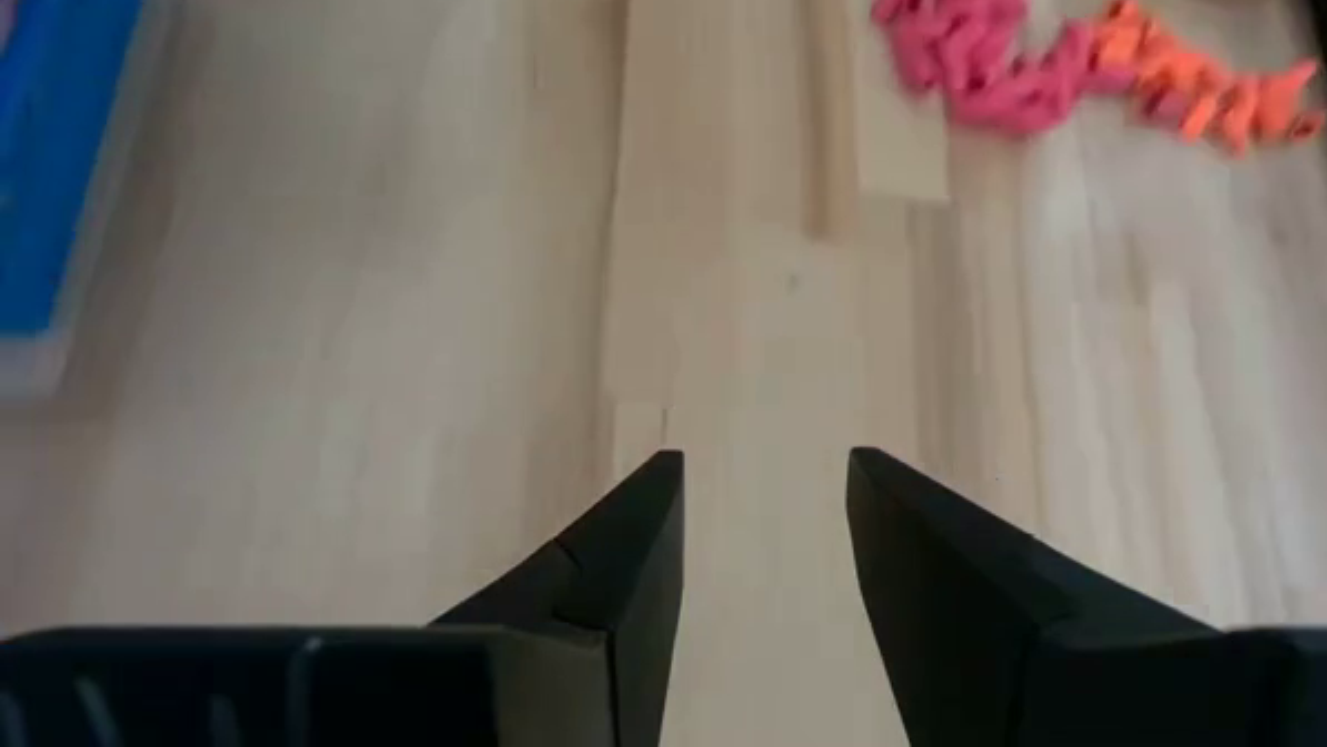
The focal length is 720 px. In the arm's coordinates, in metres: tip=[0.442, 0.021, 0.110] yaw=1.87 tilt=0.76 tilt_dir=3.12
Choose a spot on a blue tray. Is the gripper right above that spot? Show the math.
Blue tray: pixel (61, 61)
Going straight down, the gripper lands at: (630, 543)
Gap right in the picture ≈ -0.146 m
Gap up in the picture ≈ 0.099 m
Picture right, in the arm's axes = (cos(yaw), sin(yaw)) = (cos(1.87), sin(1.87)) = (-0.295, 0.956)
Picture up, in the arm's axes = (-sin(yaw), cos(yaw)) = (-0.956, -0.295)
Move = gap right × picture right + gap up × picture up = -0.146 × (-0.295, 0.956) + 0.099 × (-0.956, -0.295) = (-0.052, -0.169) m
New position = tip + move = (0.442, 0.021) + (-0.052, -0.169) = (0.390, -0.148) m
Distance to move = √((-0.052)² + (-0.169)²) = 0.177 m
Lined up (within 0.02 m)? 0.177 ≥ 0.02, so no
